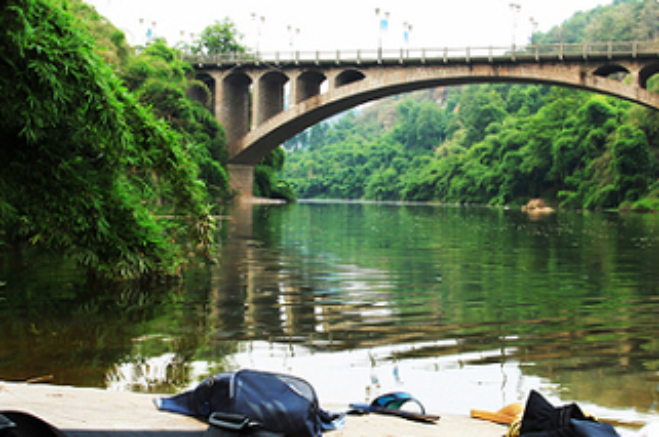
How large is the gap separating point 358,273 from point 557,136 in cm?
5641

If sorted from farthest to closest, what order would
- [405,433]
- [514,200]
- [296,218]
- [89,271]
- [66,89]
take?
[514,200] → [296,218] → [89,271] → [66,89] → [405,433]

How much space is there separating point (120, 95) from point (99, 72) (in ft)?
1.96

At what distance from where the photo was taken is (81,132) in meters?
9.25

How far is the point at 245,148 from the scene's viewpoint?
47.9 meters

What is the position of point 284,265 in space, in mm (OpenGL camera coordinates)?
(-702, -743, -14172)

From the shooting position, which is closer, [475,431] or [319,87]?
[475,431]

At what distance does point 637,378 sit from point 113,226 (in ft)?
19.7

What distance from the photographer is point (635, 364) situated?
6374mm

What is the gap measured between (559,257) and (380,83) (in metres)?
29.3

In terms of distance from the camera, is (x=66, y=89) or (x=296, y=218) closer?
(x=66, y=89)

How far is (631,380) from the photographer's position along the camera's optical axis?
19.1ft

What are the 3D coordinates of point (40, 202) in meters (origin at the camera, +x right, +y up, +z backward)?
(-2.94, 0.16, -9.29)

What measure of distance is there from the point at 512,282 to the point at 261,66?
36.7 m

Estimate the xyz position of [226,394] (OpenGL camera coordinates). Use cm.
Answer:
(-43, -73, -375)

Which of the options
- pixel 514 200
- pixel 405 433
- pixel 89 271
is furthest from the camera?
pixel 514 200

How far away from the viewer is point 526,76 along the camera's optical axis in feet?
145

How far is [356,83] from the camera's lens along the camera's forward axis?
45.8 metres

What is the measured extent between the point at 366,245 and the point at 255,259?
5.44 meters

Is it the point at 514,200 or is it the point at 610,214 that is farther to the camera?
the point at 514,200

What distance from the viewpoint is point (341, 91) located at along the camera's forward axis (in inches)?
1785

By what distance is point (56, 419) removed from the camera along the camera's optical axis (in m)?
3.51

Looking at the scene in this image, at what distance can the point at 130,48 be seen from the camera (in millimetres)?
43681
